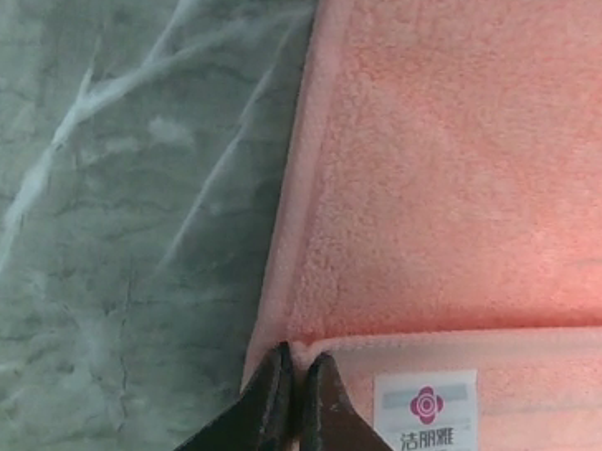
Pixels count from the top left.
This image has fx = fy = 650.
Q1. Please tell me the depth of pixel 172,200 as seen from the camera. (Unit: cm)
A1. about 13.6 centimeters

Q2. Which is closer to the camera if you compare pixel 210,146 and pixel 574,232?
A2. pixel 210,146

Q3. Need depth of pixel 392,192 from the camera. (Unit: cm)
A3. about 14.4 centimeters

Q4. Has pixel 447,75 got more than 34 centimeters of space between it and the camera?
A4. no

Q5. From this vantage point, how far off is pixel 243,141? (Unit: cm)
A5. about 13.5 centimeters

